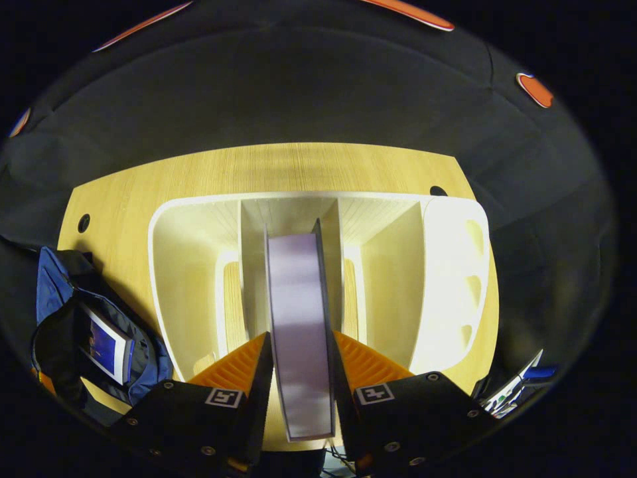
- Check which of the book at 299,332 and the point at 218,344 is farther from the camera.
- the point at 218,344
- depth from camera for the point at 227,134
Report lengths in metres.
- 0.313 m
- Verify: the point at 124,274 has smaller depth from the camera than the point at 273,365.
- no
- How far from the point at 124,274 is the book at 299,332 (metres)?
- 0.367 m
